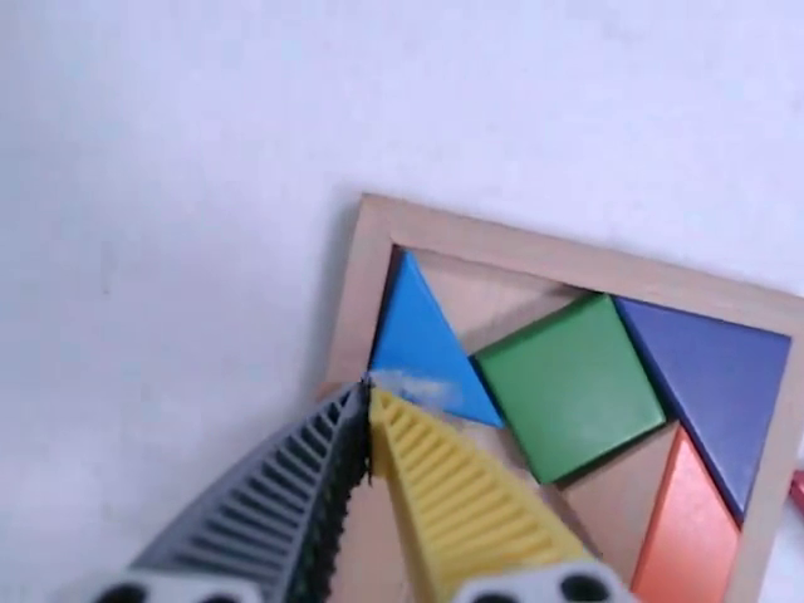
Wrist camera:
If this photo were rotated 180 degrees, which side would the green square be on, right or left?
left
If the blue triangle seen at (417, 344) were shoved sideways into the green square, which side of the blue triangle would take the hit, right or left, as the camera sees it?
right
